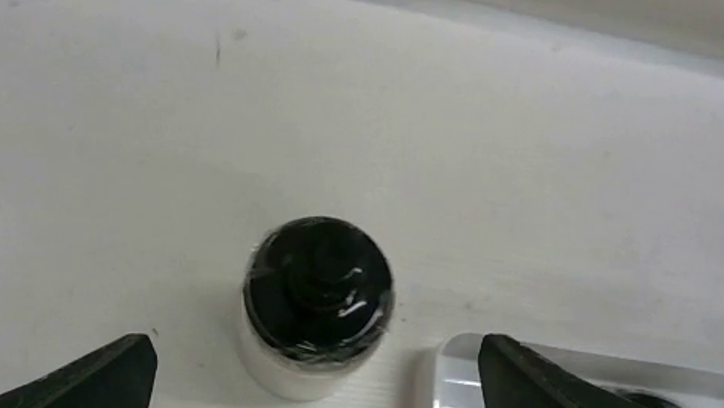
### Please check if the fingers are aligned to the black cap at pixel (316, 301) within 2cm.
No.

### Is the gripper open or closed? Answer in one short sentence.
The gripper is open.

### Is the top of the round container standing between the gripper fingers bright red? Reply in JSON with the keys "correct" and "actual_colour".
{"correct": false, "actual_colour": "black"}

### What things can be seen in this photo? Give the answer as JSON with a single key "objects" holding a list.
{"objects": ["round container with a shiny dark top", "clear or silvery tray-like object at the bottom right edge", "two dark gripper fingers", "pale surface"]}

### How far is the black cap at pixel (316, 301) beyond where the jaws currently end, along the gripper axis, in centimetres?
4.5cm.

